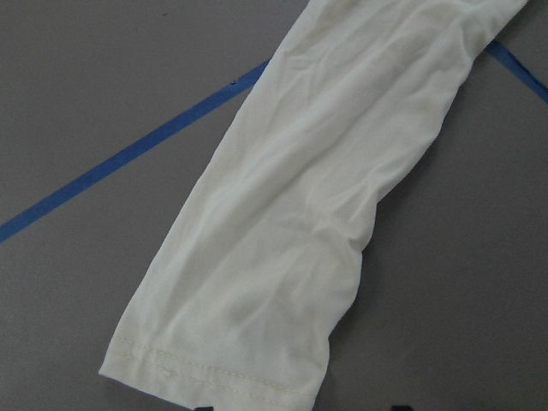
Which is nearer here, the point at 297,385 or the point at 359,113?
the point at 297,385

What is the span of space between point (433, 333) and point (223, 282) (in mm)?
103

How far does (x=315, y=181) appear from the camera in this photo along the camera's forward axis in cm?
21.2

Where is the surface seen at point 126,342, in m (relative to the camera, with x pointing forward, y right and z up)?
(0.195, -0.073, -0.066)

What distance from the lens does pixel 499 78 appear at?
223 millimetres

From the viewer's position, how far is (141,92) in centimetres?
25.0

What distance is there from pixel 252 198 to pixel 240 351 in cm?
7.7

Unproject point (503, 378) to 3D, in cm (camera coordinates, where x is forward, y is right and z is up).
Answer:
(17.5, 10.1, -7.5)

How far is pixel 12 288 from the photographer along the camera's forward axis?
0.711 feet

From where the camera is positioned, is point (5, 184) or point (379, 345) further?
point (5, 184)

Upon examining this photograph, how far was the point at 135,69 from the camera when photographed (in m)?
0.26

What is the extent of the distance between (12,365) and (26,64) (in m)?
0.19

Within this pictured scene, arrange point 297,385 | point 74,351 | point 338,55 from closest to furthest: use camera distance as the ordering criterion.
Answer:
point 297,385 < point 74,351 < point 338,55

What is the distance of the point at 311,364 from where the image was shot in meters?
0.18

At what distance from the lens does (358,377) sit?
183 millimetres

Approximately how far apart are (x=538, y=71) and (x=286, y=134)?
14.5 centimetres

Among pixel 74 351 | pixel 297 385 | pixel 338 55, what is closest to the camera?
pixel 297 385

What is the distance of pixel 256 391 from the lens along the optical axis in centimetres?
18.2

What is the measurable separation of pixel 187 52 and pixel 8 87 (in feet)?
0.41

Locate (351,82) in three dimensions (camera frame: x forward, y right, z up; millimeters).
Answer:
(225, 44, 71)

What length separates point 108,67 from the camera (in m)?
0.26

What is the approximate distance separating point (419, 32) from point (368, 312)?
161mm

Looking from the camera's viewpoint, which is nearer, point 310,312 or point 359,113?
point 310,312
